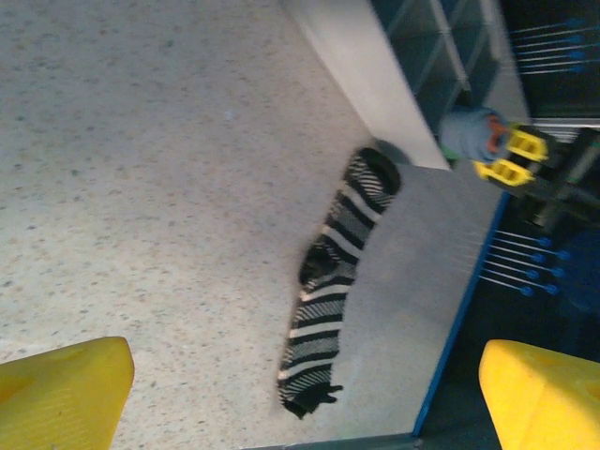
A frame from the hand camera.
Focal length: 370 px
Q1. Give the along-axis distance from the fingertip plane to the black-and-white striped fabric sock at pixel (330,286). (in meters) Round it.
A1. around 0.26 m

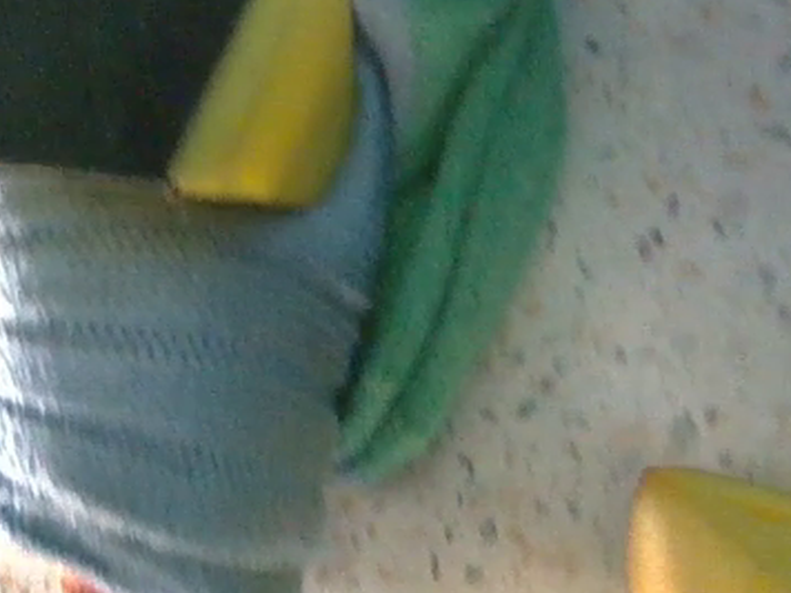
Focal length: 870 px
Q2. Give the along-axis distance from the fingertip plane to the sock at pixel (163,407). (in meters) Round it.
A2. around 0.01 m

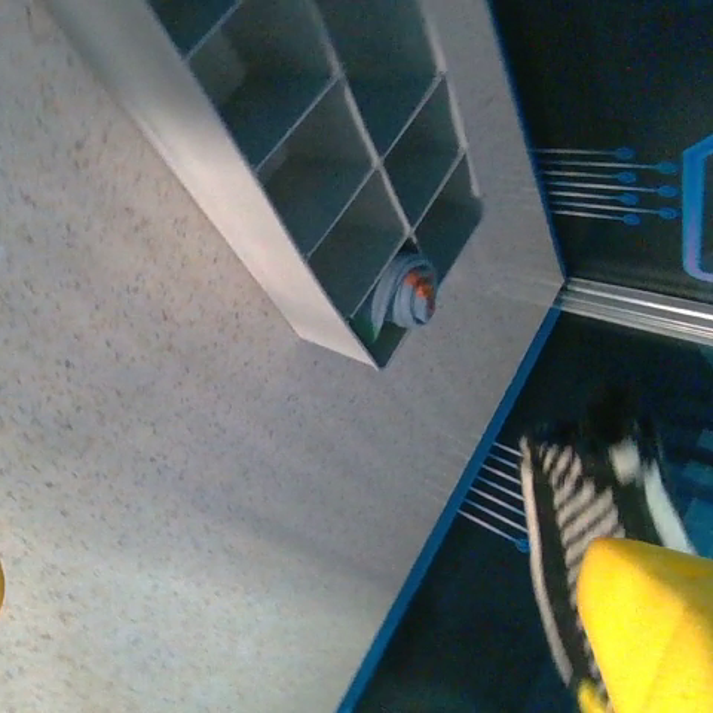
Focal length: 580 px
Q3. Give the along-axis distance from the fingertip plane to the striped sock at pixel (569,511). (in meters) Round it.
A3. around 0.10 m

